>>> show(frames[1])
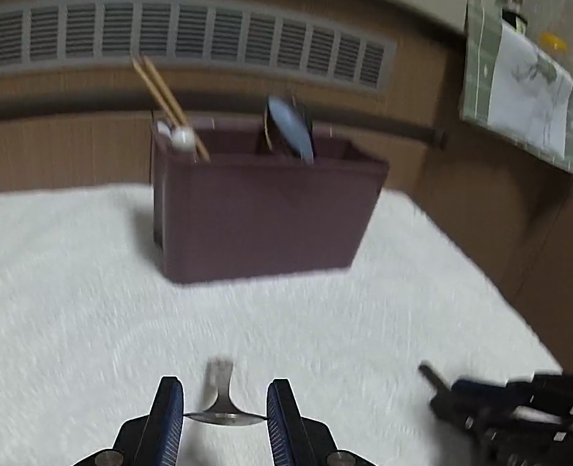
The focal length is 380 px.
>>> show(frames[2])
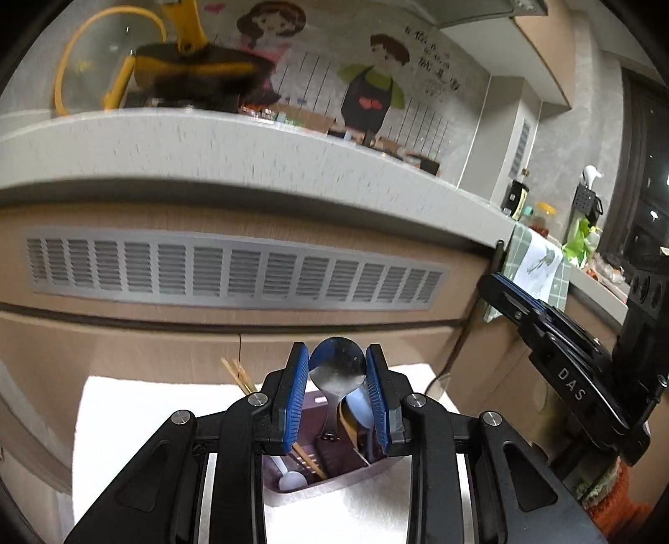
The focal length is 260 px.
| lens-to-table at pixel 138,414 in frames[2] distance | 22 centimeters. |
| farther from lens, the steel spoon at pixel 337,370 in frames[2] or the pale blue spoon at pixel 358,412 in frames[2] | The pale blue spoon. |
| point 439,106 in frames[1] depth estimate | 52 centimeters. |
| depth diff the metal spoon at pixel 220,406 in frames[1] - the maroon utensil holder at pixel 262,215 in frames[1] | -8 centimeters. |
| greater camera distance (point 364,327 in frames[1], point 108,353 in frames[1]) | Point 364,327 in frames[1]. |
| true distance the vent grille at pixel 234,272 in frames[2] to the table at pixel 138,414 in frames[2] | 23 centimeters. |
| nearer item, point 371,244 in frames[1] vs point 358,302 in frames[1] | Point 358,302 in frames[1]. |
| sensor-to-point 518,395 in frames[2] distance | 68 centimeters. |
